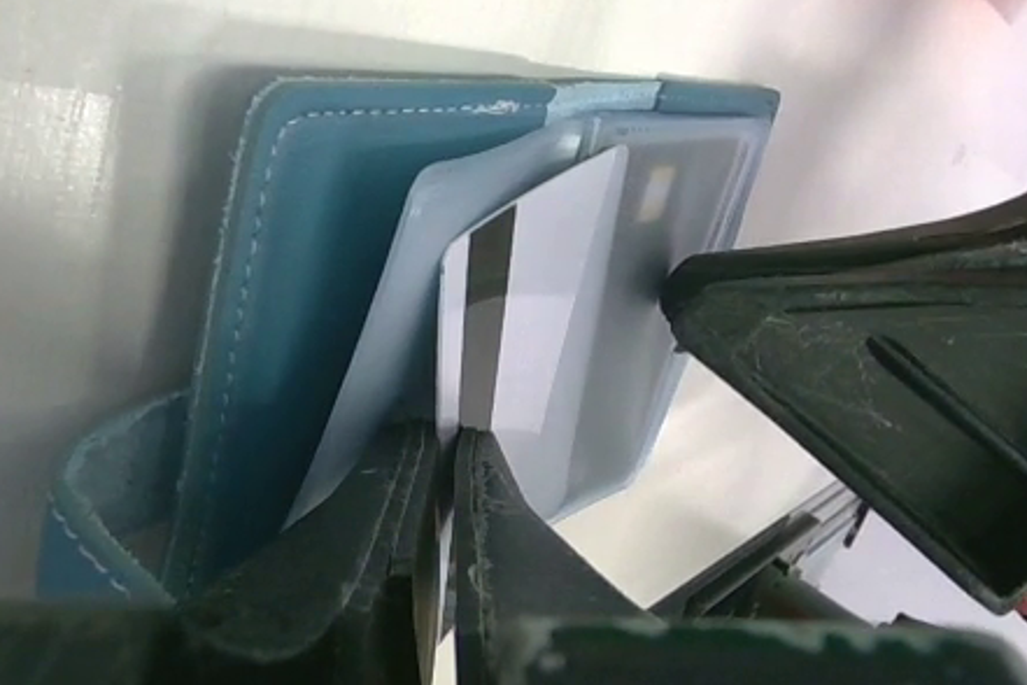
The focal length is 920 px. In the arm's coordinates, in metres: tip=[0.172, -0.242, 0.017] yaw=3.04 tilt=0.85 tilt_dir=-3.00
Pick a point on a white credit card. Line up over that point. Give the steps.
White credit card: pixel (557, 308)
Spot straight below the gripper: (391, 401)
Gap right in the image ~ 0.029 m
Gap up in the image ~ 0.009 m
Image right, in the arm's axes = (cos(yaw), sin(yaw)) = (cos(3.04), sin(3.04)) = (-0.995, 0.101)
Image up, in the arm's axes = (-sin(yaw), cos(yaw)) = (-0.101, -0.995)
Move = gap right * image right + gap up * image up = 0.029 * (-0.995, 0.101) + 0.009 * (-0.101, -0.995) = (-0.030, -0.006) m
New position = tip + move = (0.172, -0.242) + (-0.030, -0.006) = (0.142, -0.248) m
Length of the move = sqrt((-0.030)**2 + (-0.006)**2) = 0.031 m
Lined up to begin with (within 0.02 m)? 0.031 >= 0.02, so no
